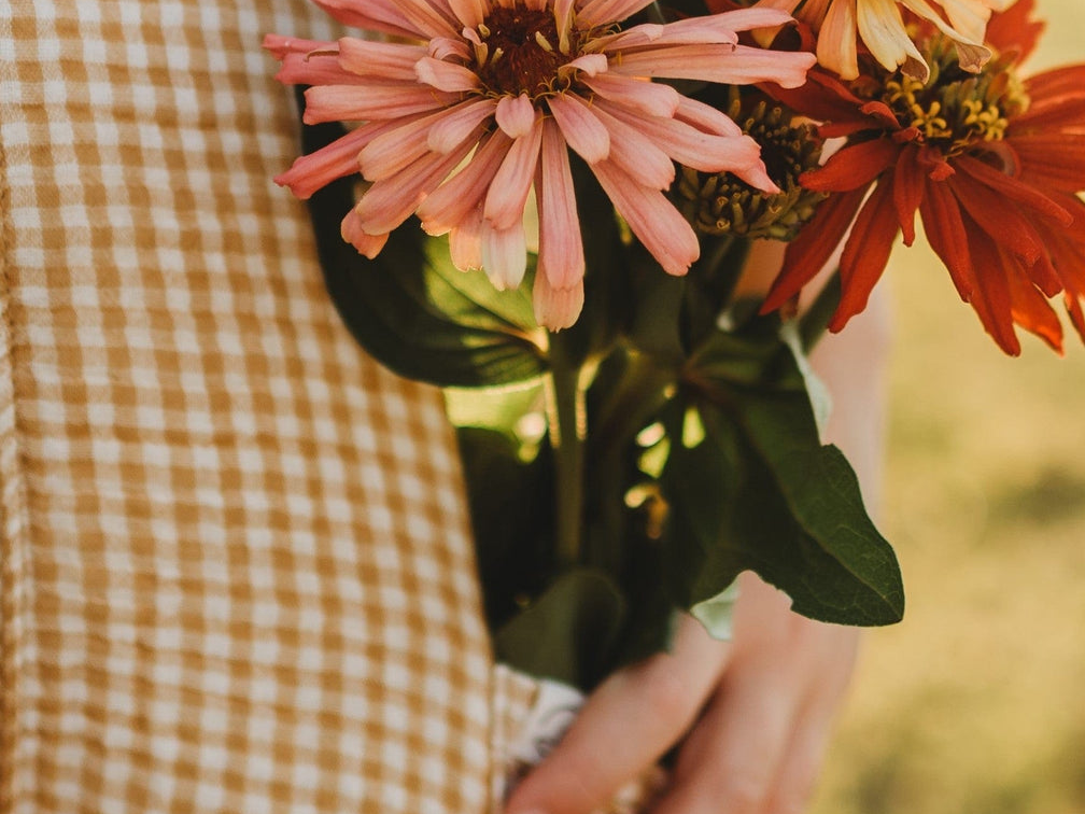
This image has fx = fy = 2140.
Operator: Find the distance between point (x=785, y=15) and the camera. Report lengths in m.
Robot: Approximately 0.333 m
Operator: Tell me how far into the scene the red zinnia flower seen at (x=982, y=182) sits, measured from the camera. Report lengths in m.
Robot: Approximately 0.352 m
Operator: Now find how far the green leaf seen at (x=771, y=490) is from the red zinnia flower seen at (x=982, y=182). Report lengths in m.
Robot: Approximately 0.072 m
